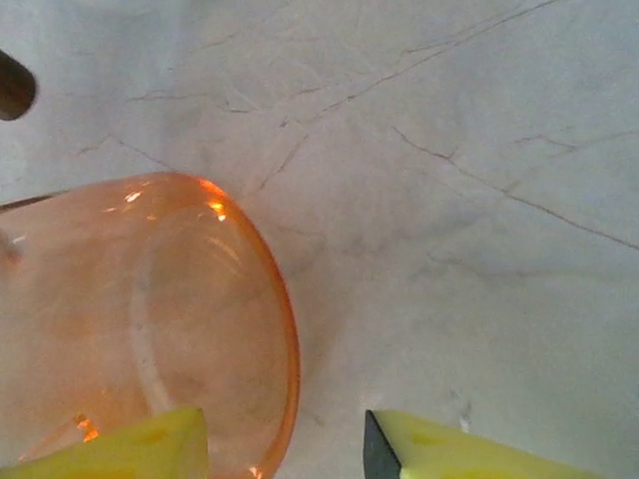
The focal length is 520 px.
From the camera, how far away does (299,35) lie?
0.14 m

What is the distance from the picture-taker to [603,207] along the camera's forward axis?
0.10m

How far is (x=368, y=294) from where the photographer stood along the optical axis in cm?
12.9

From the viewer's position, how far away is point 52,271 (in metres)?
0.21

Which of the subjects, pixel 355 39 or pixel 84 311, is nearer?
pixel 355 39

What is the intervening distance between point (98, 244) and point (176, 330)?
5.7cm

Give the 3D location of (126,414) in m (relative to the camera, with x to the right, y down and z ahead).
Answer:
(-0.069, 0.063, 0.181)

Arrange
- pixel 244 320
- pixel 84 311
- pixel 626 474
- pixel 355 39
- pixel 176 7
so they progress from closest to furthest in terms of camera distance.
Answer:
pixel 626 474 → pixel 355 39 → pixel 244 320 → pixel 176 7 → pixel 84 311

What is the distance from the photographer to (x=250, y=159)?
0.15 m

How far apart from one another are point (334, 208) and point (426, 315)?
3.6 centimetres

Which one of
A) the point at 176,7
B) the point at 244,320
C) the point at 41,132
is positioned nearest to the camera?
the point at 244,320

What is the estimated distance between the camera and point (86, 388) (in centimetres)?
19.4

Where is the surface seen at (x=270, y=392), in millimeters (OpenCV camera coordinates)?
(-14, 44, 148)

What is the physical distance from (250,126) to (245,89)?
0.038 feet

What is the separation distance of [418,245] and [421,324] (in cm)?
1.8

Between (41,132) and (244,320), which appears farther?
(41,132)

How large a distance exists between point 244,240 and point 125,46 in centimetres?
9.9

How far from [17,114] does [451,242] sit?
0.16 metres

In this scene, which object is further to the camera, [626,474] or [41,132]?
[41,132]

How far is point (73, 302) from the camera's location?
0.662ft

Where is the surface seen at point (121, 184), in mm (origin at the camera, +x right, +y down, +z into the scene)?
(-77, -21, 195)

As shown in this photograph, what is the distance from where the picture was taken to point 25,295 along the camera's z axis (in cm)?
22.4

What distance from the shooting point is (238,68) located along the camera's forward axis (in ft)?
0.51
